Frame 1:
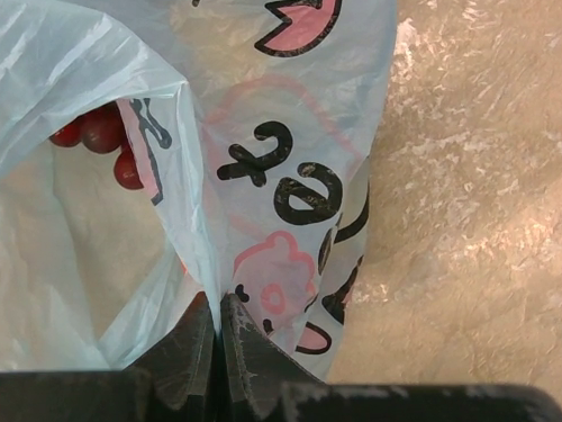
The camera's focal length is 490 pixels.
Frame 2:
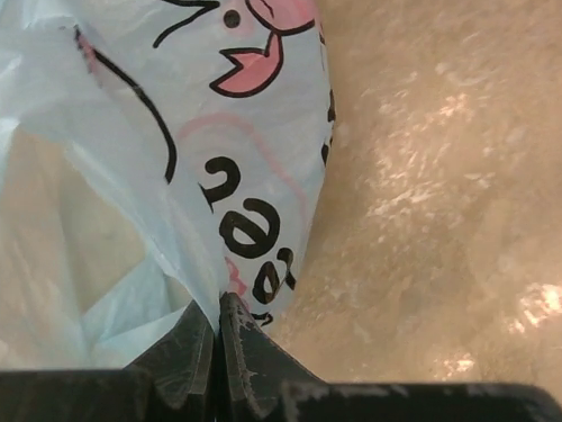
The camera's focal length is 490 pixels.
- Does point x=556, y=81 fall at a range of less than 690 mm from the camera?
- yes
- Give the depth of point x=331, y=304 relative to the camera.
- 326 mm
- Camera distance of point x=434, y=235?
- 309 mm
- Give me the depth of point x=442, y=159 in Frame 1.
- 244 mm
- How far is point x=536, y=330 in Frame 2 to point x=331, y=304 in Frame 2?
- 118 mm
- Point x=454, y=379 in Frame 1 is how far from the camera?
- 263 mm
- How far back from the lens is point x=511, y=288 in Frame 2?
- 300 mm
